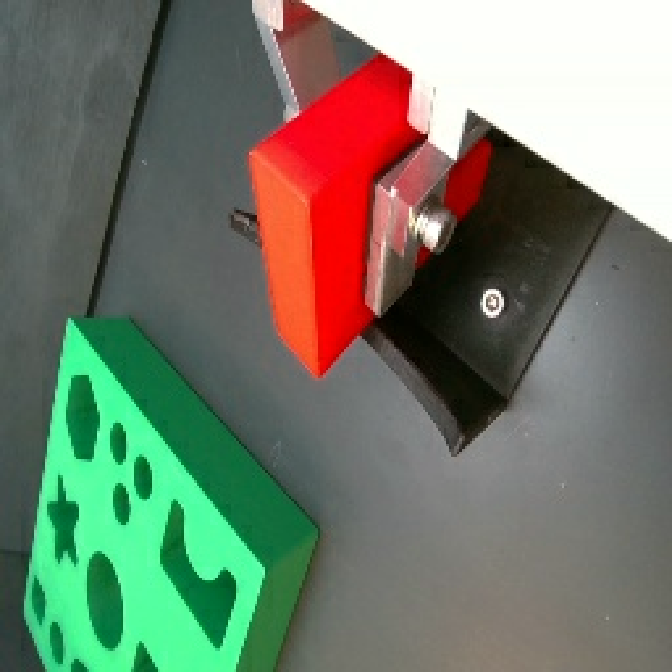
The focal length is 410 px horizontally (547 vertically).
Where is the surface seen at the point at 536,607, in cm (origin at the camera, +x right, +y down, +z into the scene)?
(9.4, 9.1, 18.3)

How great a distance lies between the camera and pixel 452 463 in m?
0.203

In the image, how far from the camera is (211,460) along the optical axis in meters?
0.256

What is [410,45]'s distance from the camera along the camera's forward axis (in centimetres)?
8.1

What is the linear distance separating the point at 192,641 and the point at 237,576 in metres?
0.055

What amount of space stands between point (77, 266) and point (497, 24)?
0.395 meters

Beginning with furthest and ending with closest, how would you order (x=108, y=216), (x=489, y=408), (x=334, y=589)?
(x=108, y=216)
(x=334, y=589)
(x=489, y=408)

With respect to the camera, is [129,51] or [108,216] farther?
[108,216]

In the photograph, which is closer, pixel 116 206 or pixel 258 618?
pixel 258 618

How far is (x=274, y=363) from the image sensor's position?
0.267 metres

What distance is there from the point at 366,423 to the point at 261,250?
111mm

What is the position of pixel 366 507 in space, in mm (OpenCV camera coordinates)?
(21, 71, 231)

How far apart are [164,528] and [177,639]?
50 mm

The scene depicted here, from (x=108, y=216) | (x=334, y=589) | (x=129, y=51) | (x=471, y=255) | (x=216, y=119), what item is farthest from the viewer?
(x=108, y=216)

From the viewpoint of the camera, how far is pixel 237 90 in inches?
11.06

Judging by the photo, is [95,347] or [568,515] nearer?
[568,515]

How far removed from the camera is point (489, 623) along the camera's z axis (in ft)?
0.638

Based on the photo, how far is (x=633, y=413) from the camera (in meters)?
0.162

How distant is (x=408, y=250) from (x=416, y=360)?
0.137 ft

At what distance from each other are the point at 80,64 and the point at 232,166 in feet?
0.492

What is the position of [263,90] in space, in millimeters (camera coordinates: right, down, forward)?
(-42, -122, 268)

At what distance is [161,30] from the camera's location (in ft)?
1.069

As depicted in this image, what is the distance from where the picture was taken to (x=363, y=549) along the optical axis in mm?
232
